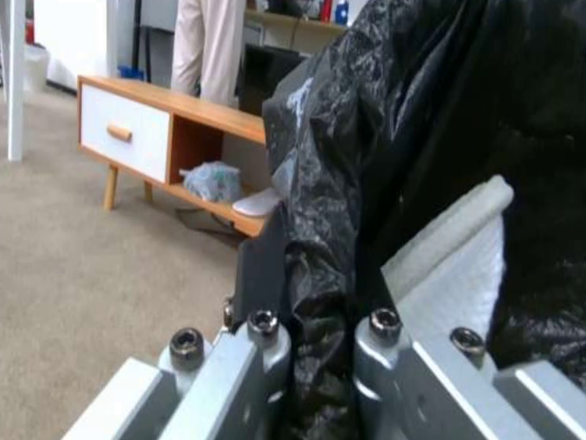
Which one is more distant from the lens: pixel x=268, y=327 or pixel x=455, y=298?
Answer: pixel x=455, y=298
need distance pixel x=74, y=284 to pixel x=268, y=327
In cm, please. Just the number.
Answer: 108.3
is pixel x=219, y=64 behind pixel x=74, y=284 depth-wise
Answer: yes
Do you think pixel x=161, y=305 or pixel x=359, y=314 is closer to the camera?
Answer: pixel x=359, y=314
Please determine how far apart pixel x=219, y=64 and pixel x=455, y=298 are. In cm, please. Just the number.
Answer: 183.0
Is the gap between the camera and pixel x=94, y=129 smaller than 200 centimeters?
Answer: yes
Report the point-to-point distance between pixel x=161, y=305 and pixel x=94, y=129. In cm, please. Just the number.
Answer: 69.4
